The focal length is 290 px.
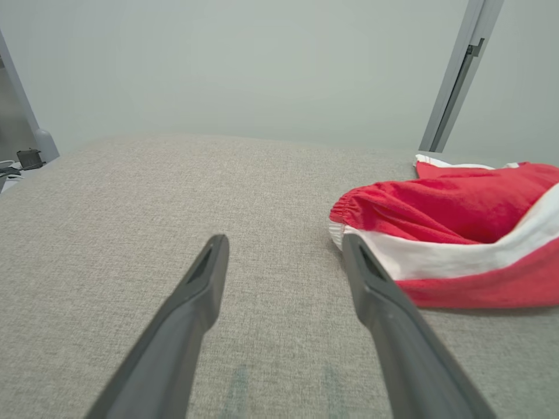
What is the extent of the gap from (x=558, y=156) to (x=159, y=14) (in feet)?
3.035

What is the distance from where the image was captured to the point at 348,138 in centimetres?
65.0

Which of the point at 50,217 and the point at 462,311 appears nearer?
the point at 462,311

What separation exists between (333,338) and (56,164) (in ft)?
1.239

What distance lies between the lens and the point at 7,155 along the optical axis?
3.432 feet

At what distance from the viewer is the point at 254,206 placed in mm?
264

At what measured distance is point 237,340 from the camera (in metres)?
0.167

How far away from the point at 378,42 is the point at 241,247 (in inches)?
19.99

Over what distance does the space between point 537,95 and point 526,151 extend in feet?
0.446

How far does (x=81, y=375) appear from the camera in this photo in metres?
0.151

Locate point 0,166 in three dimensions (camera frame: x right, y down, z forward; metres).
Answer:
(-0.991, -0.154, 1.004)

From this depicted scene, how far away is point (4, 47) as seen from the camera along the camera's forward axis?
558 millimetres

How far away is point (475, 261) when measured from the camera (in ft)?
0.502

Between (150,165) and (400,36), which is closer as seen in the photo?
(150,165)

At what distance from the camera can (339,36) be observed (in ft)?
1.717

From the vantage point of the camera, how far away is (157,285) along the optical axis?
0.638 ft

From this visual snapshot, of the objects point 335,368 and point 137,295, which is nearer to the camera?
point 335,368

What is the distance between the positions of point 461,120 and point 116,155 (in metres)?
0.667

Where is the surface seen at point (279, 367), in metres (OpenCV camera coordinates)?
(0.000, 0.085, 0.156)

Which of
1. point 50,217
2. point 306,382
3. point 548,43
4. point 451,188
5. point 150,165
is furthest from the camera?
point 548,43

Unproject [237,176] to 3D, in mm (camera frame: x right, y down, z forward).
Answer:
(-46, -35, 309)

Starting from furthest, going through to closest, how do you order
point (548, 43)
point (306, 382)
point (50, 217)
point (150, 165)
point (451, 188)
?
1. point (548, 43)
2. point (150, 165)
3. point (50, 217)
4. point (451, 188)
5. point (306, 382)

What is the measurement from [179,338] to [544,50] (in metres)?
0.773
